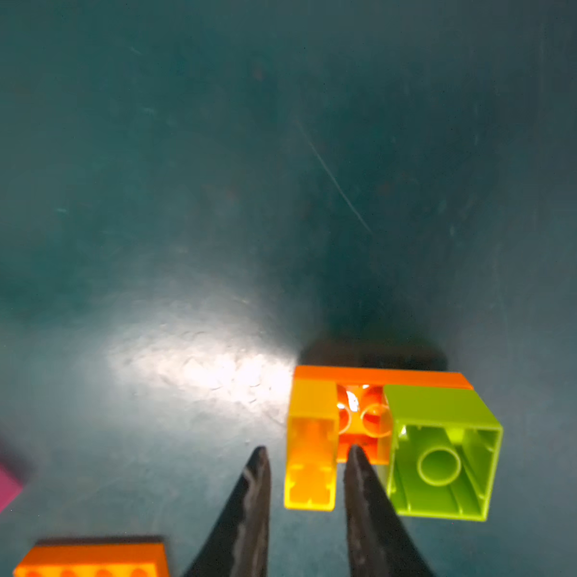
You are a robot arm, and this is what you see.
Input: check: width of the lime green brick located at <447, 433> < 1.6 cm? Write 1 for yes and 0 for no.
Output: 0
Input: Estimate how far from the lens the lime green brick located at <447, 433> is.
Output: The lime green brick located at <447, 433> sits about 10.4 cm away.
